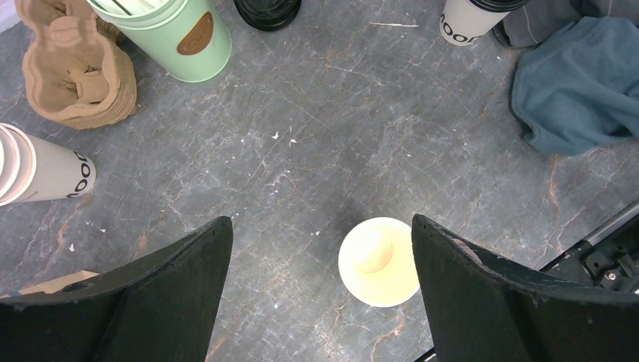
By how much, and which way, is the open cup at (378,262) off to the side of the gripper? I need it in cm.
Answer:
Roughly 6.6 cm to the right.
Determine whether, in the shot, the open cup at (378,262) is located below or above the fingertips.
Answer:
In the shot, the open cup at (378,262) is below the fingertips.
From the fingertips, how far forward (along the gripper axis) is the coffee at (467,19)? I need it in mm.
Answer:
Roughly 318 mm.
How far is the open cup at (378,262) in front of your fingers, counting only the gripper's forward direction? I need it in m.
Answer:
0.091 m in the pointing direction.
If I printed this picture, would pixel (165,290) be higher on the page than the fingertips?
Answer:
No.
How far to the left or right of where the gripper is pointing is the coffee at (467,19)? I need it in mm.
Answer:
Roughly 177 mm to the right.
